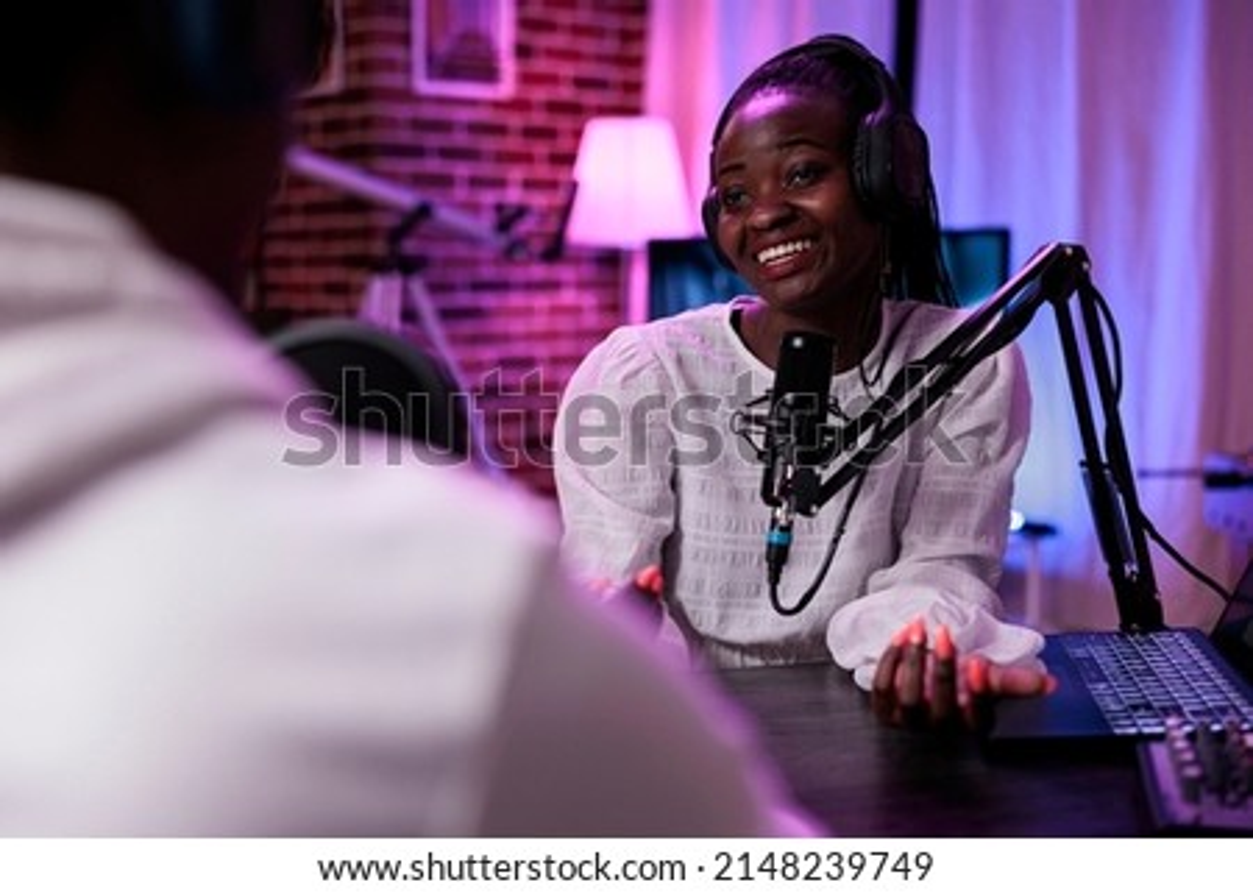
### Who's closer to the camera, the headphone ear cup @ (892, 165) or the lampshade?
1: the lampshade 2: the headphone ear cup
2

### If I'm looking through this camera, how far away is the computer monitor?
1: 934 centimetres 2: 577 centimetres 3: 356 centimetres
3

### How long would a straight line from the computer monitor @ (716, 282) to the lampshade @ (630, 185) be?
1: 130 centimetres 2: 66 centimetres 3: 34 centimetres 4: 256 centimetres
2

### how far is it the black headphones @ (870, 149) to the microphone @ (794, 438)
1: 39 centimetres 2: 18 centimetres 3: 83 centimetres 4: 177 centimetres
1

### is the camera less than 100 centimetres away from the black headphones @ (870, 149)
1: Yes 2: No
2

